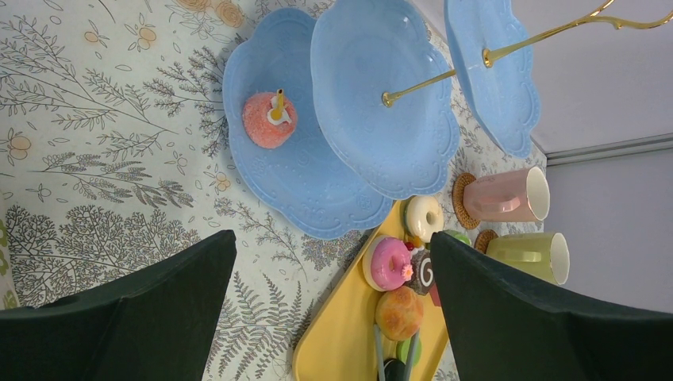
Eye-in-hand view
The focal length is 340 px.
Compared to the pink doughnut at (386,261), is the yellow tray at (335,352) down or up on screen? Down.
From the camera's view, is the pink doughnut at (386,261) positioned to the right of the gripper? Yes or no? Yes.
